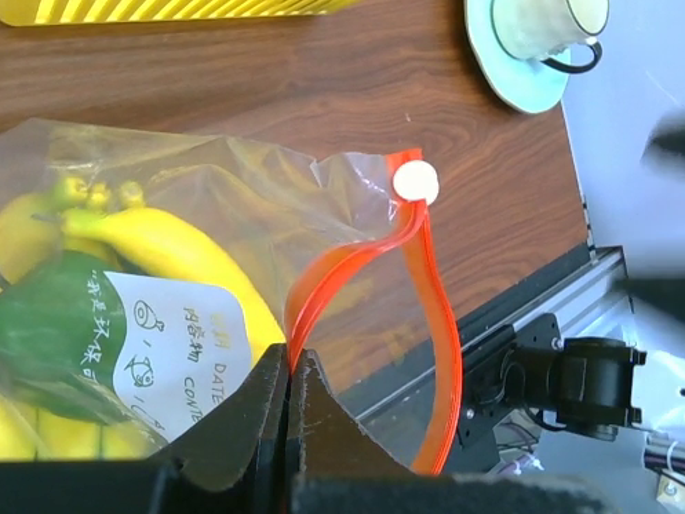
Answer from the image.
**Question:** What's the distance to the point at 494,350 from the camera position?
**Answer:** About 55.3 centimetres.

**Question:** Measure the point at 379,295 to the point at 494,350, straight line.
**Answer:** About 15.4 centimetres.

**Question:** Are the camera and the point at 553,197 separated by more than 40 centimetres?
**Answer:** Yes.

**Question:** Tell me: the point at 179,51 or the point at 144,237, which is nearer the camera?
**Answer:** The point at 144,237.

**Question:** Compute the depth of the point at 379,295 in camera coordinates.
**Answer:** About 48.1 centimetres.

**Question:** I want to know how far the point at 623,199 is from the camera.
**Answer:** About 72.5 centimetres.

